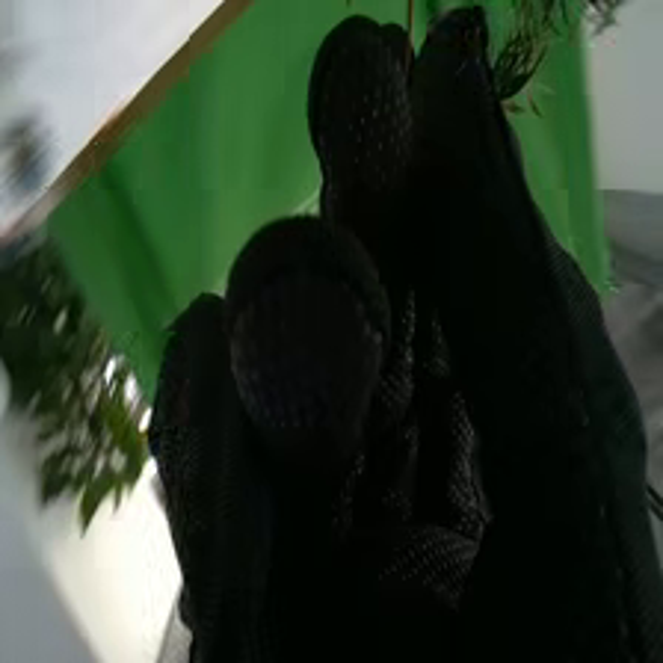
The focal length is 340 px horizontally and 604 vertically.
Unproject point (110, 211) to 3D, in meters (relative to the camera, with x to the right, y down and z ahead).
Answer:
(-0.842, -0.248, 1.248)

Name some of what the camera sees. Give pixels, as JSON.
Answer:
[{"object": "thin stem", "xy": [409, 16]}]

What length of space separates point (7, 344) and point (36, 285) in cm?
27.5

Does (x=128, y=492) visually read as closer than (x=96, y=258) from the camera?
No

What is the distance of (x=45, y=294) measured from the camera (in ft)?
7.598

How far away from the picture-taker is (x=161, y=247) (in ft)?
4.208

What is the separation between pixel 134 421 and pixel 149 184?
72.33 inches

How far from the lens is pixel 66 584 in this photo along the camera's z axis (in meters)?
2.258

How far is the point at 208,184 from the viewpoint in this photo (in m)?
1.240

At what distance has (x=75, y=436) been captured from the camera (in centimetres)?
244.2

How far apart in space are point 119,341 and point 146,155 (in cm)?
42.7

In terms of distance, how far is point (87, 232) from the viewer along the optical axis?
124.1cm

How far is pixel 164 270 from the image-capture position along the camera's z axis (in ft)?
4.278

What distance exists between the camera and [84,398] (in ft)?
8.103

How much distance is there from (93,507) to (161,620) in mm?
821

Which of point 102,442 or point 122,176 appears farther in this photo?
point 102,442

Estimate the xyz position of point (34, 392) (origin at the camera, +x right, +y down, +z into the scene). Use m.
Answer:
(-2.092, 0.248, 2.304)
